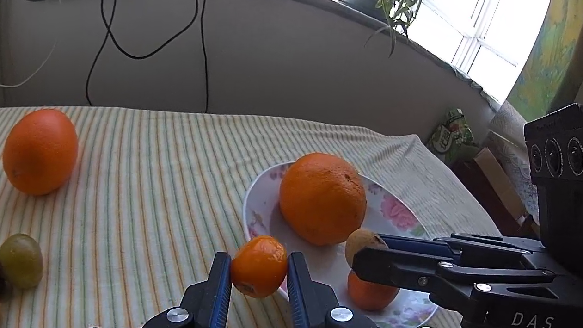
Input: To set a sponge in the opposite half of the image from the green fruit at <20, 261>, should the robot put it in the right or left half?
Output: Right.
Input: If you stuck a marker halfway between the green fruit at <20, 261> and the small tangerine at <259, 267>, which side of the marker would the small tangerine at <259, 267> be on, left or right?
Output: Right.
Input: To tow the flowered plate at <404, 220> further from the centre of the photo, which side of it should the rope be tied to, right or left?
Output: Right.
